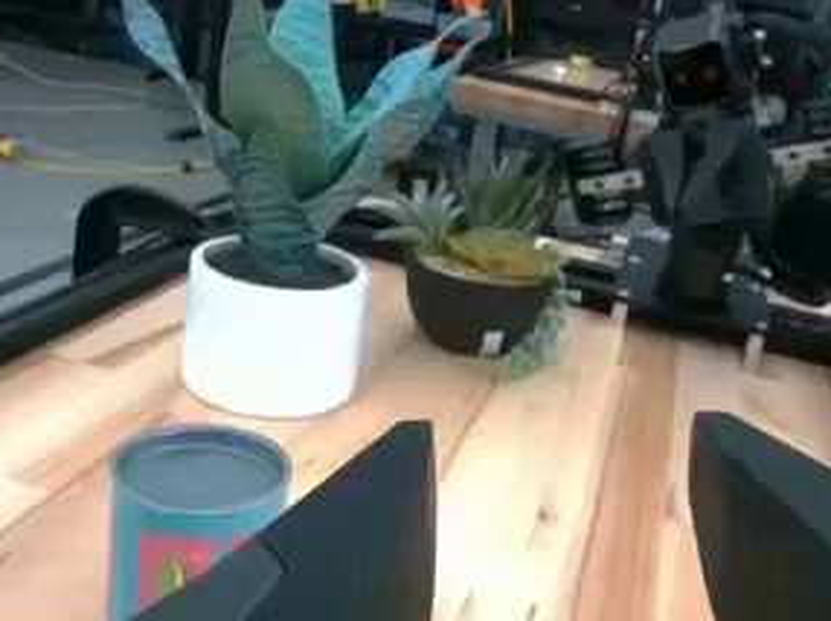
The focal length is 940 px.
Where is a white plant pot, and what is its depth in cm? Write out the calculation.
Position in the image: (274, 338)
Endpoints: (187, 324), (364, 335)
Size in the image = √((364 − 187)² + (335 − 324)²) = 177 px
Actual size ≈ 9.6 cm
Distance = focal length × actual size ÷ size in the image = 940 × 9.6 ÷ 177 = 51.0 cm
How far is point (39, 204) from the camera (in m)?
3.48
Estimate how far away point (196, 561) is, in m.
0.32
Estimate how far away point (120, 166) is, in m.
3.94
